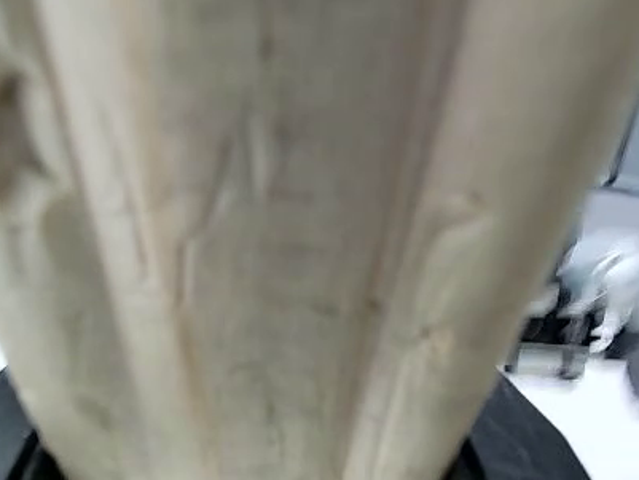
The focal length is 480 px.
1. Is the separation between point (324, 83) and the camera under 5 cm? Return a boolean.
True
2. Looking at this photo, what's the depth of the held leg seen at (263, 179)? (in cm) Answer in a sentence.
The held leg seen at (263, 179) is at a depth of 3.7 cm.
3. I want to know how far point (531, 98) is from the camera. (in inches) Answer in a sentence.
Point (531, 98) sits 1.5 in from the camera.
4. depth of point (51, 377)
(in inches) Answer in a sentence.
Point (51, 377) appears at a camera distance of 1.8 in.
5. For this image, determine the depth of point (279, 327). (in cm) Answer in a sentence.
Point (279, 327) appears at a camera distance of 4.5 cm.
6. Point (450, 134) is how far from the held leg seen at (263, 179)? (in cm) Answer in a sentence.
From the held leg seen at (263, 179) to point (450, 134) it is 1.4 cm.
